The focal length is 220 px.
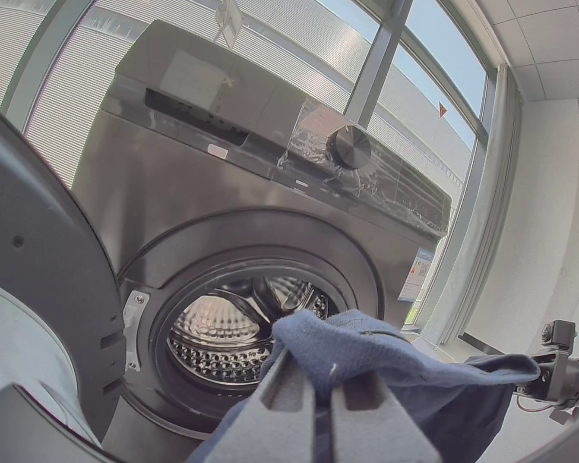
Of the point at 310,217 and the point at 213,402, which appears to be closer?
the point at 310,217

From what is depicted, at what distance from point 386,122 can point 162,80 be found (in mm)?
1349

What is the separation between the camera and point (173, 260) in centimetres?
25.7

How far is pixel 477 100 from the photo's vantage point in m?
1.474

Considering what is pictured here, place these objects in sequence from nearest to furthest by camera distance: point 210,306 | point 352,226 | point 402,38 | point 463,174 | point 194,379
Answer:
1. point 352,226
2. point 194,379
3. point 210,306
4. point 402,38
5. point 463,174

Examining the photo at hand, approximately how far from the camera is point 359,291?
0.367 meters

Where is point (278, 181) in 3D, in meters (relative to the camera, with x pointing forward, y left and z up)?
(0.264, 0.014, 0.060)

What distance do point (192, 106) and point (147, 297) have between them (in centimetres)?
22.9

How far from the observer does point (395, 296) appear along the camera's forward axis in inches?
15.41

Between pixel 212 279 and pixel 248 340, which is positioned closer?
pixel 212 279

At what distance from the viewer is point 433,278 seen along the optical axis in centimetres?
181.7

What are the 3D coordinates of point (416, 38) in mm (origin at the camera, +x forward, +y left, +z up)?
(1027, -837, 1306)

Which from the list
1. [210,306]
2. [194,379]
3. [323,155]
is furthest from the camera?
[210,306]

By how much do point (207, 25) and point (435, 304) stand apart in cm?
256.8

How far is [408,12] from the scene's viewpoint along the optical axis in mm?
898

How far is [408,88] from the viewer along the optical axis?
3.902 ft

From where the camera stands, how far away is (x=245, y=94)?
22.2 cm

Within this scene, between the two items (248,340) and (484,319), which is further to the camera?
(484,319)

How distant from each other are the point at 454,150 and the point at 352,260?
6.345ft

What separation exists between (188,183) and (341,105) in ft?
3.815

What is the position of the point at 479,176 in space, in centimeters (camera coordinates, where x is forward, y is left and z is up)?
(159.5, -176.0, 48.3)

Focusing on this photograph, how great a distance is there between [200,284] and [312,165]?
0.660ft

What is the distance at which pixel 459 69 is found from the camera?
4.181 ft
